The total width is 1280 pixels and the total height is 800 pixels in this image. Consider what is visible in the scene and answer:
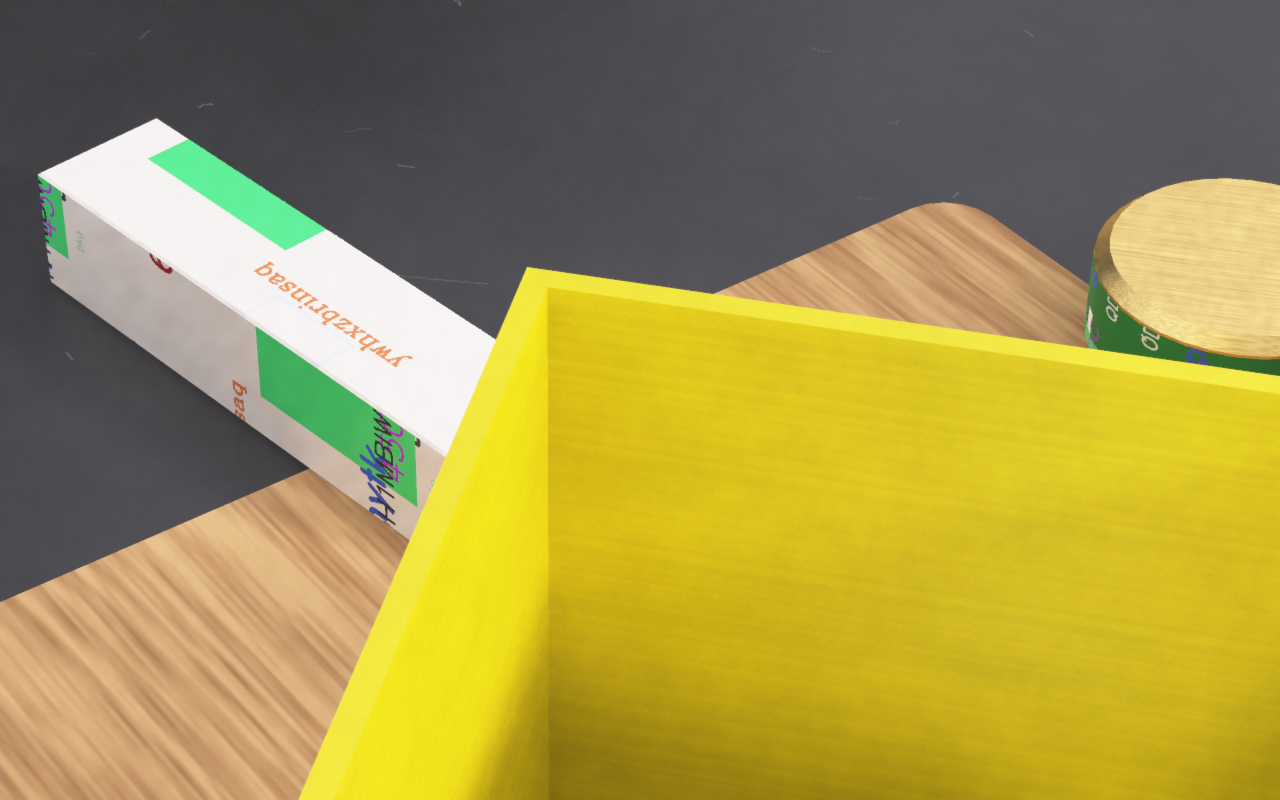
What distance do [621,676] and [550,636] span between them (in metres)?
0.019

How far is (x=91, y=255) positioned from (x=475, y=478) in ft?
1.081

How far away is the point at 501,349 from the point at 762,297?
30.9cm

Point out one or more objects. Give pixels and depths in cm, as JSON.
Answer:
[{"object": "box", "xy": [266, 313], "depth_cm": 85.3}]

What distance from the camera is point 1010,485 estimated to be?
65.1 centimetres

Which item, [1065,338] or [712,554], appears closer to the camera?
[712,554]

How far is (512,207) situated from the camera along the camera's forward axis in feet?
3.165

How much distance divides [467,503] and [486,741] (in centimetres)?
7.4

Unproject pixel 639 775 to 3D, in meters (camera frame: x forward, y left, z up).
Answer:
(0.727, 0.000, -0.087)

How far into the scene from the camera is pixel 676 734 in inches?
28.21

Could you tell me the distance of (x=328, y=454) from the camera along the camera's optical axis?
852 millimetres

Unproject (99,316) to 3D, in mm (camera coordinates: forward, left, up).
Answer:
(916, 159, 24)

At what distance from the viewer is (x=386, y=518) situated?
84.4cm

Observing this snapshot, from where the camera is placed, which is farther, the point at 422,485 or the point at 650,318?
the point at 422,485

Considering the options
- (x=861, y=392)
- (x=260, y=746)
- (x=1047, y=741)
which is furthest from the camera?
(x=260, y=746)

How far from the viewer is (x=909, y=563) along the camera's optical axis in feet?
2.197

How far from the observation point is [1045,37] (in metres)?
1.048

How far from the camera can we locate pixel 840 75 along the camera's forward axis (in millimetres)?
1027
